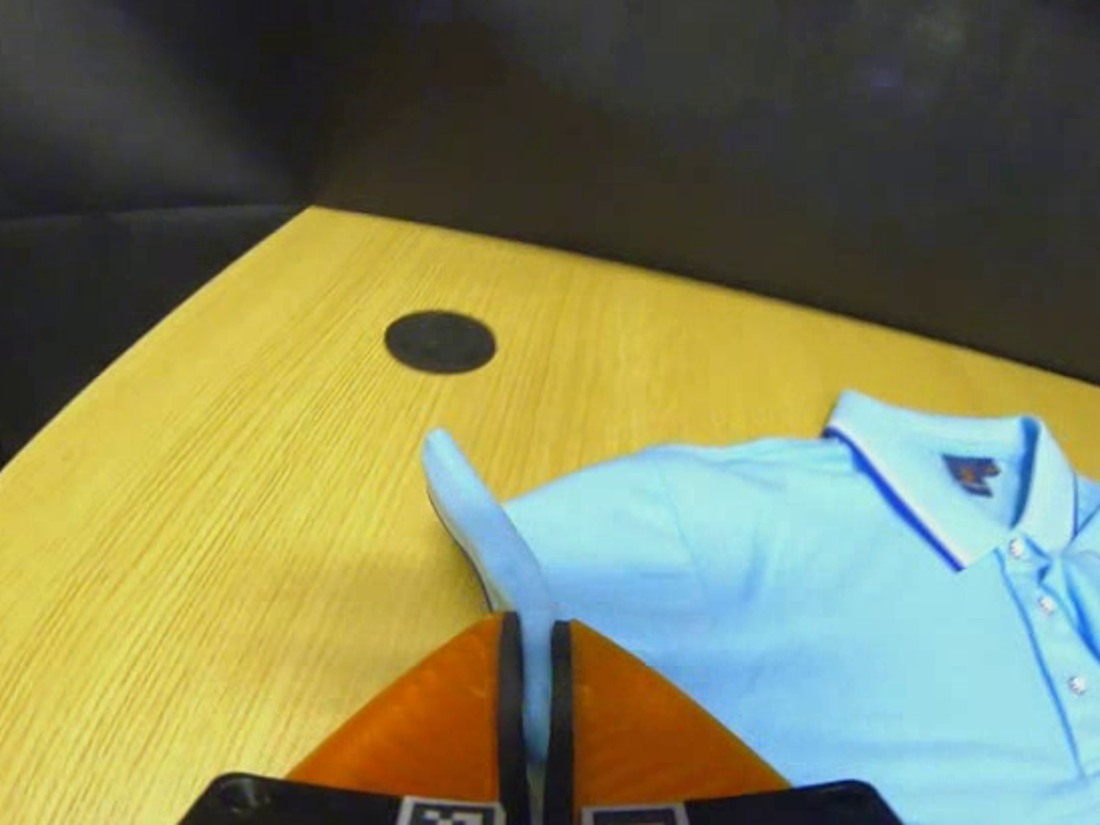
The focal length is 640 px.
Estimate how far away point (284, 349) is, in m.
0.267
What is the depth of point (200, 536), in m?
0.178
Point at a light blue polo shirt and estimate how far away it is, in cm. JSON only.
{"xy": [932, 642], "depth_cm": 19.3}
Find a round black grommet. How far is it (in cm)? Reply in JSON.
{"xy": [441, 341], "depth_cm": 29.5}
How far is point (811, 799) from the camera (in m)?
0.063
